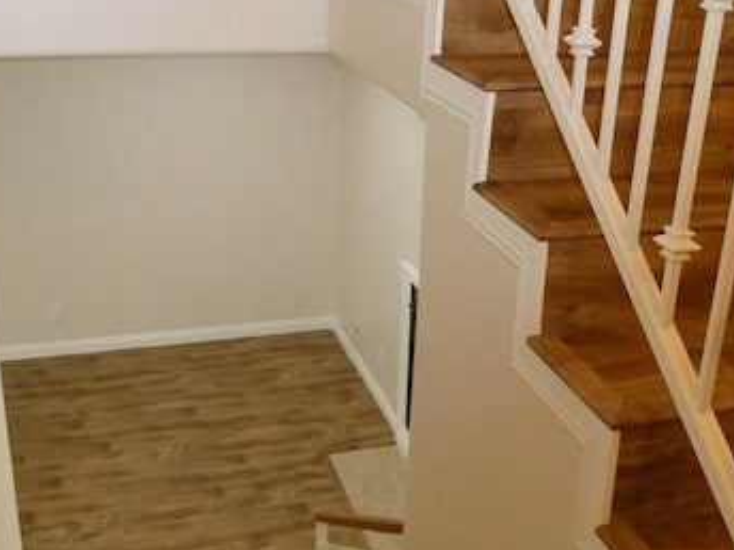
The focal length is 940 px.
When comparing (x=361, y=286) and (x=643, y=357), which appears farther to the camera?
(x=361, y=286)

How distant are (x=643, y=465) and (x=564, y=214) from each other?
1.63ft

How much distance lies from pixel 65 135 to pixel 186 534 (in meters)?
2.74

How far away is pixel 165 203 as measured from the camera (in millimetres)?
6631

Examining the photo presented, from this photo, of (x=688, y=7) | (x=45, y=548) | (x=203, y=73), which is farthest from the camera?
(x=203, y=73)

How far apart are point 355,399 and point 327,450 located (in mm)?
606

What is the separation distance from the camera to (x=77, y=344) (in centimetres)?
690

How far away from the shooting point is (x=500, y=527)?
2087 mm

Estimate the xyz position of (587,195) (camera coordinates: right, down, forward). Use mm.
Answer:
(425, -154, 1804)

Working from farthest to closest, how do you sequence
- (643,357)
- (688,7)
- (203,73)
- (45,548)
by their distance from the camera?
(203,73) > (45,548) > (688,7) > (643,357)

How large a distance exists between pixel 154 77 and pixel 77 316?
6.00 feet

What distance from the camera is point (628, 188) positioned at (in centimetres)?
197

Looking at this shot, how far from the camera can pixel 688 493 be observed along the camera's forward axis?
1.75m

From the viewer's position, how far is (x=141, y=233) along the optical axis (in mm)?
6685

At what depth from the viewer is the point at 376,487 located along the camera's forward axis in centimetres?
564

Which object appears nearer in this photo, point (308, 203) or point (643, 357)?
point (643, 357)

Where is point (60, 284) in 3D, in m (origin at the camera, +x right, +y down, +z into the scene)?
(-2.16, 0.07, 6.69)

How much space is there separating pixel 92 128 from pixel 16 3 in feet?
12.1

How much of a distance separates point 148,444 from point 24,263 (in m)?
1.61

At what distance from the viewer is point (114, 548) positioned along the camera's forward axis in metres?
5.14

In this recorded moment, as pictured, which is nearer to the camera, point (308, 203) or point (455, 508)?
point (455, 508)

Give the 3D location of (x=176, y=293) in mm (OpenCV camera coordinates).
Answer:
(-1402, 131, 6951)

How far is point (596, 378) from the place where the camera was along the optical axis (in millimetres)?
1726
